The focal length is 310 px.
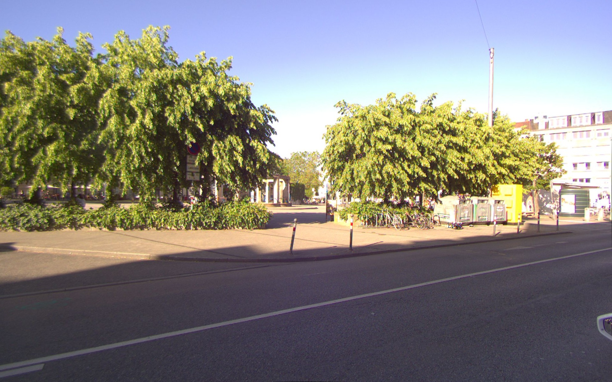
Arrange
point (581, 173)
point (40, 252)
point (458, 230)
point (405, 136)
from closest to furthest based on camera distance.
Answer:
point (40, 252) < point (458, 230) < point (405, 136) < point (581, 173)

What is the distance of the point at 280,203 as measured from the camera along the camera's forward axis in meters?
35.2

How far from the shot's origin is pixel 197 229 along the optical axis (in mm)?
12882

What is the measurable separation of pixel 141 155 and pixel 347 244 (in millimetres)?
8389

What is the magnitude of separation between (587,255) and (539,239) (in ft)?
14.2

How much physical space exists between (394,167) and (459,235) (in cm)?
459

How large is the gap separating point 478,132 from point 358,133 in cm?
888

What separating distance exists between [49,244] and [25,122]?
5583 millimetres

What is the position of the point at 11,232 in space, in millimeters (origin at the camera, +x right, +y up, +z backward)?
(-10232, -1308, -10818)

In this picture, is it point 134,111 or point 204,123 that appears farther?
point 204,123

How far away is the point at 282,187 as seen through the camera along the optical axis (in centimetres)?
3708

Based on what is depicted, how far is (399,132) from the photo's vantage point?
16.6 metres

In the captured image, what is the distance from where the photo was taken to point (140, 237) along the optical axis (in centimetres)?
1046

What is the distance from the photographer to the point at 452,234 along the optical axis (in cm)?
1306

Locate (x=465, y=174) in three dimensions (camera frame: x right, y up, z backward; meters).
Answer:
(9.13, 1.03, -18.19)

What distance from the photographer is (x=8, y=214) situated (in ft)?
38.2

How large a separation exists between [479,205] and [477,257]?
10996mm

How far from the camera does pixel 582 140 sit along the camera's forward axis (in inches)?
2541

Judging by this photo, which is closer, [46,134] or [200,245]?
[200,245]

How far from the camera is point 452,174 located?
17362 millimetres

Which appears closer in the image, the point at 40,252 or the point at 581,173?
the point at 40,252

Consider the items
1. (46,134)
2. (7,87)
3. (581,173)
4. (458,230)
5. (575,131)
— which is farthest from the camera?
(575,131)

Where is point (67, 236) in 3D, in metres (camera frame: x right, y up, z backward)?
(-8.00, -1.36, -10.42)
